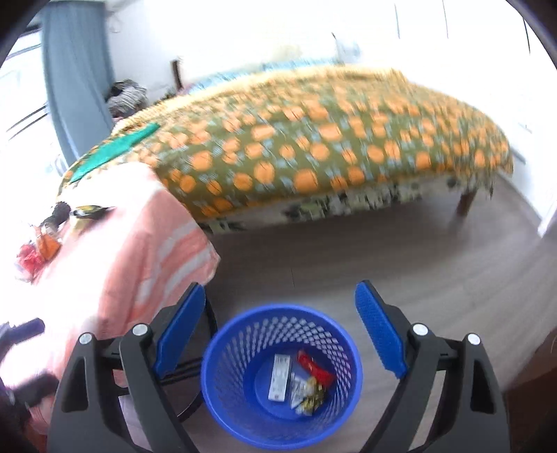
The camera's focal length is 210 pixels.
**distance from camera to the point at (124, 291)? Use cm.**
19.1 cm.

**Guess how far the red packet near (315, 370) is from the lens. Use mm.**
I'd say 418 mm.

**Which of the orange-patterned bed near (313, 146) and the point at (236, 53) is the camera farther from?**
The point at (236, 53) is farther.

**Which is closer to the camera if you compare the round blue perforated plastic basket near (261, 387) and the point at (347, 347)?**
The nearer one is the point at (347, 347).

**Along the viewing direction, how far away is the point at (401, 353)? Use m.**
Estimated at 0.058 m.

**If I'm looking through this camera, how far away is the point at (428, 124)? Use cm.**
About 42.1 cm from the camera.

